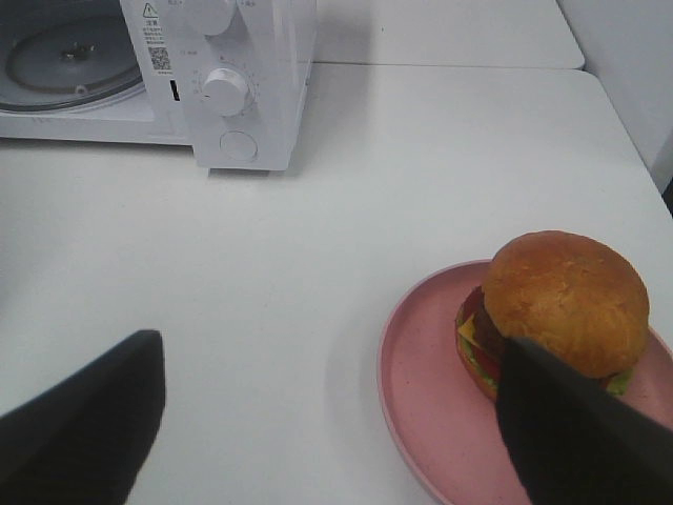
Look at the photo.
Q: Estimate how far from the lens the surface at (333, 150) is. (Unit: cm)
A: 55.8 cm
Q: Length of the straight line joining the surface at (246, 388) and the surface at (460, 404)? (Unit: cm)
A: 14.6 cm
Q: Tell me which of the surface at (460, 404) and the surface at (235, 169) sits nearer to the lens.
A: the surface at (460, 404)
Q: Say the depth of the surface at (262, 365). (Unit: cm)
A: 38.3 cm
